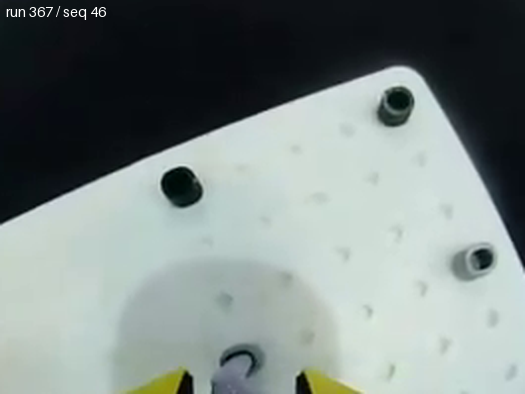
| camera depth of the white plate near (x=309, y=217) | 13.4 cm. |
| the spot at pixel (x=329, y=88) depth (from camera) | 15.0 cm. |
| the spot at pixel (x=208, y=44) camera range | 17.1 cm. |
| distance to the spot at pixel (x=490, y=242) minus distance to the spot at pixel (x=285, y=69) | -3.8 cm. |
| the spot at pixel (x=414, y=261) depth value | 12.5 cm. |
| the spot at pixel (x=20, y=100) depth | 17.4 cm. |
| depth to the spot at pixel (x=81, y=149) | 15.9 cm. |
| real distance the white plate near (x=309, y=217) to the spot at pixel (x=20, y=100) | 14.7 cm. |
